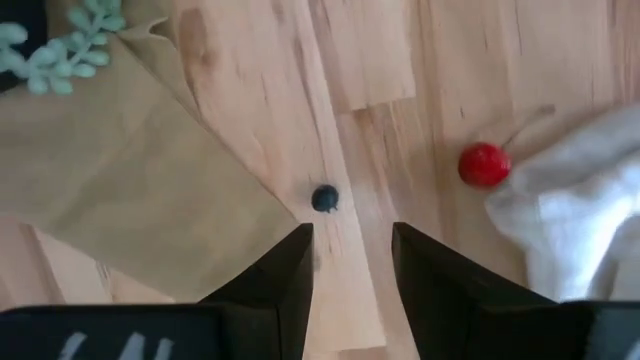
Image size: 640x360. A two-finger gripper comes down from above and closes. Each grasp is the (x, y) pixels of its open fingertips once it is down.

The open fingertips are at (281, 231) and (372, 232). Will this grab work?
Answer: No

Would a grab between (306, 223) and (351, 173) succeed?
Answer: Yes

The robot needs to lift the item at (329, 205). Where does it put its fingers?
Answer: [[295, 184], [355, 209]]

